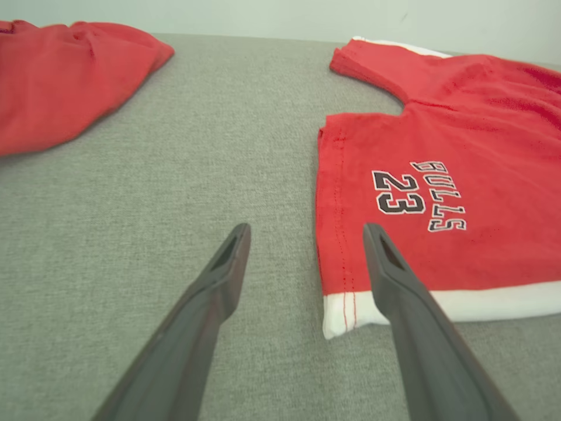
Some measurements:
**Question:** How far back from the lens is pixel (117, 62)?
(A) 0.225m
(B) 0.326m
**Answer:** (A) 0.225m

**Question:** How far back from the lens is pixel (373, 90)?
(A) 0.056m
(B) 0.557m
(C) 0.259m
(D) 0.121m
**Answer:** (C) 0.259m

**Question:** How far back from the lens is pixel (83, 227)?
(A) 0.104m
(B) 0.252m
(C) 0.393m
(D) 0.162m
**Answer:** (D) 0.162m

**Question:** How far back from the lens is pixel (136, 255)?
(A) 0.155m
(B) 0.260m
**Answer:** (A) 0.155m

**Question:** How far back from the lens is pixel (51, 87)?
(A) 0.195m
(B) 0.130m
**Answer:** (A) 0.195m

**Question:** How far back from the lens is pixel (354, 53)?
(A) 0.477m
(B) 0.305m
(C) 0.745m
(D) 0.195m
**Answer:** (B) 0.305m

